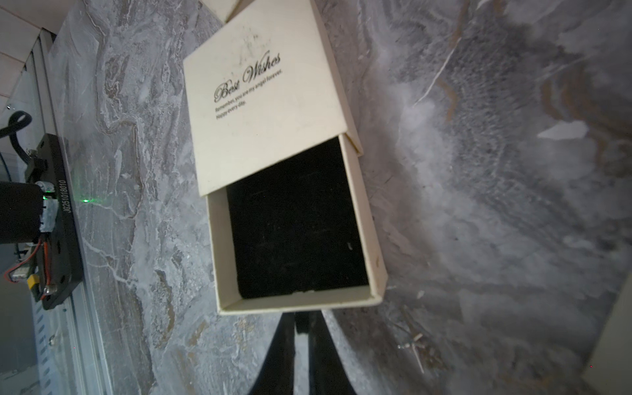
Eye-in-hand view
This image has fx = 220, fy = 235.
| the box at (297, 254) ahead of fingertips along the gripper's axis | 2.3 cm. |
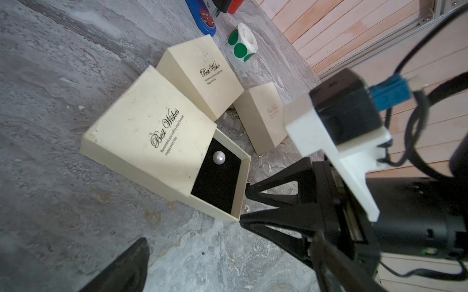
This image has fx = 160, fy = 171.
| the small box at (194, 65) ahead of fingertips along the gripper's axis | 13.0 cm. |
